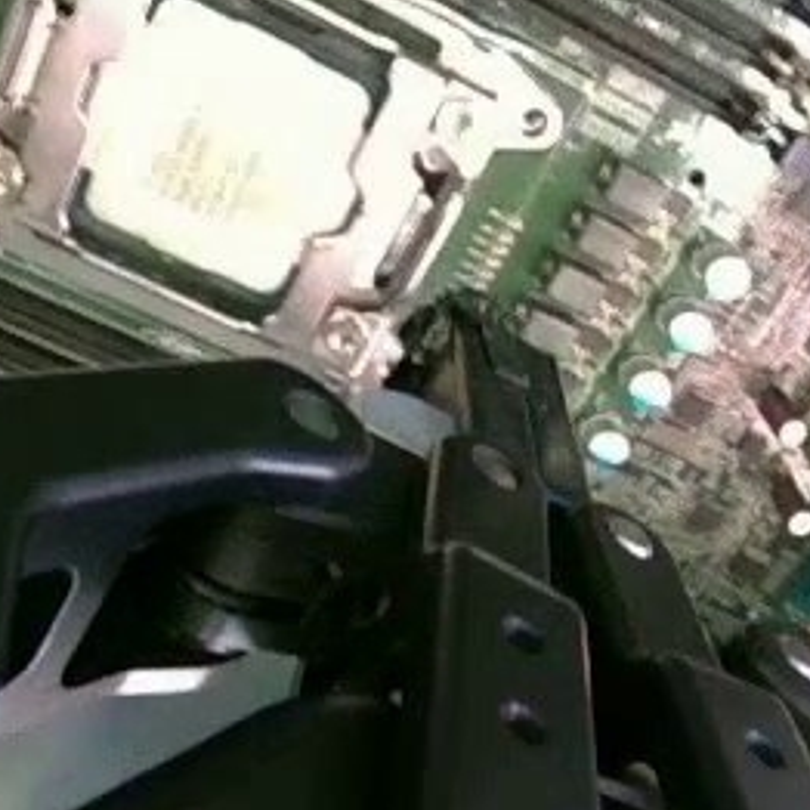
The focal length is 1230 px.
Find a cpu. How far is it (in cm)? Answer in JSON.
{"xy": [224, 137], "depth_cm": 21.3}
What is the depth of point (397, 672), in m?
0.095
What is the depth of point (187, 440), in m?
0.103
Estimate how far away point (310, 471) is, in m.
0.108
